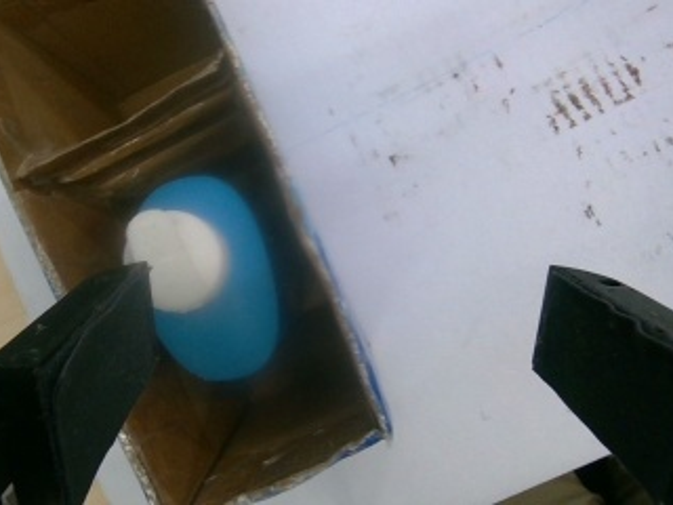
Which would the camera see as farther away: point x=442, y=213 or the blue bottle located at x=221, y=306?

point x=442, y=213

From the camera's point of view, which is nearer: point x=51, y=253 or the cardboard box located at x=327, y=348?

point x=51, y=253

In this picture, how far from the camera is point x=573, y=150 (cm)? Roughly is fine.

about 34 centimetres

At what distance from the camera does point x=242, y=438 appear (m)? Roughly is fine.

about 0.25 metres

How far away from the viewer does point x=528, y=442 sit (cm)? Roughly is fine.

about 34 centimetres

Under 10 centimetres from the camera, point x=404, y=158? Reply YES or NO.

NO

